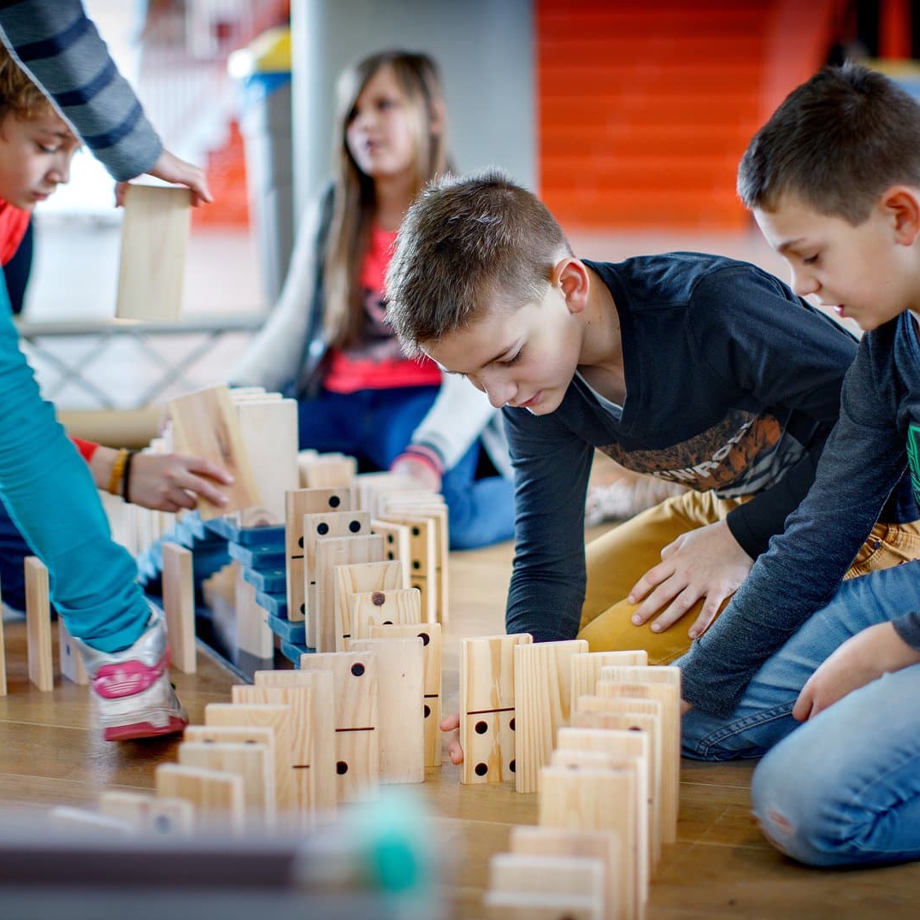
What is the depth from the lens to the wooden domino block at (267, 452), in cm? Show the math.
Edges: (266, 398), (273, 523)
Actual size across the line of sight ≈ 18.6 cm
Size in pixels = √((273 − 266)² + (523 − 398)²) = 125 px
Focal length ≈ 1280 px
Depth = focal length × actual size / size in pixels = 1280 × 18.6 / 125 = 190.5 cm
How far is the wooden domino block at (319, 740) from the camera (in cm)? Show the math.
Edges: (311, 670), (315, 811)
Actual size across the line of sight ≈ 13.8 cm
Size in pixels = √((315 − 311)² + (811 − 670)²) = 141 px
Depth = focal length × actual size / size in pixels = 1280 × 13.8 / 141 = 125.3 cm
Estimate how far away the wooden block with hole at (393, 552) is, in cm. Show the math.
Edges: (375, 519), (410, 586)
Actual size across the line of sight ≈ 11.3 cm
Size in pixels = √((410 − 375)² + (586 − 519)²) = 76 px
Depth = focal length × actual size / size in pixels = 1280 × 11.3 / 76 = 190.3 cm
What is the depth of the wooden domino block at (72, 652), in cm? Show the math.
Edges: (59, 618), (81, 685)
Actual size across the line of sight ≈ 10.0 cm
Size in pixels = √((81 − 59)² + (685 − 618)²) = 71 px
Depth = focal length × actual size / size in pixels = 1280 × 10.0 / 71 = 180.3 cm
